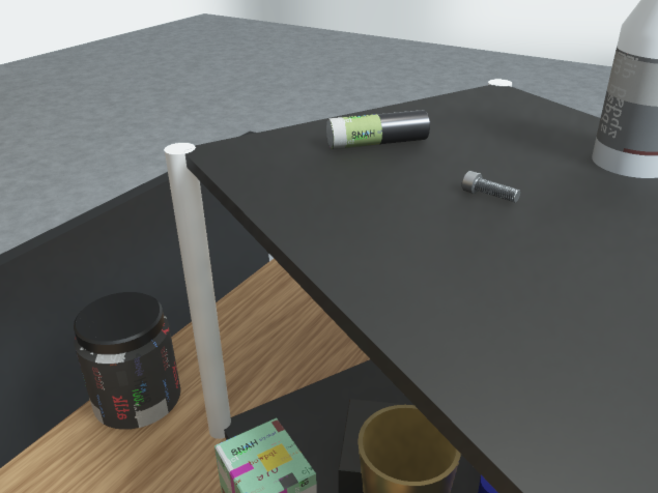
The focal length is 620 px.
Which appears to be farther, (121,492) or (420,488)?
(121,492)

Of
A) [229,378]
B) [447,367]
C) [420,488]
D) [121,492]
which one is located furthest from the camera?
[229,378]

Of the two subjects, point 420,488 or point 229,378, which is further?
point 229,378

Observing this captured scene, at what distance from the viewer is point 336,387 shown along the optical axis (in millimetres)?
613

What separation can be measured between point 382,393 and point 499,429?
400 millimetres

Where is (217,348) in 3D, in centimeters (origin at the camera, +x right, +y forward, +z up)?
(-9.4, 52.3, -8.6)

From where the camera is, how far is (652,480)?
0.643 ft

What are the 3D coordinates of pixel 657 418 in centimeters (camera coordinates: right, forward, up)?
(11.6, 21.8, -6.1)

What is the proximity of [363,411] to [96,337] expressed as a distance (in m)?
0.239

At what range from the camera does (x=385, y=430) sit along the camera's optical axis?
44.0 centimetres

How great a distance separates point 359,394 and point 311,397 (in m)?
0.047

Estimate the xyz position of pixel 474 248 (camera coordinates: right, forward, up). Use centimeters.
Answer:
(7.5, 31.8, -0.1)

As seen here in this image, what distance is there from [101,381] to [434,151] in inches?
13.83

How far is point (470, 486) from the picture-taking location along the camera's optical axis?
0.513m

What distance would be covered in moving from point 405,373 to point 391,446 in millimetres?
231

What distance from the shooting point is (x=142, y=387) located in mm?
559

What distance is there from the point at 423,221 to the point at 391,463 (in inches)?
8.17

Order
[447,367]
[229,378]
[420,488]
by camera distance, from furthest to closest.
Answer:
[229,378]
[420,488]
[447,367]

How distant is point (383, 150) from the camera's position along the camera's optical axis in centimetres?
43.0

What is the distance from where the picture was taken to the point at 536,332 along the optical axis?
0.851 ft

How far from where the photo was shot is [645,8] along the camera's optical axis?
1.163ft

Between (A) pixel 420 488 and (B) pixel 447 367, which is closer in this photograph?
(B) pixel 447 367

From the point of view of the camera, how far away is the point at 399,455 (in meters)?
0.454
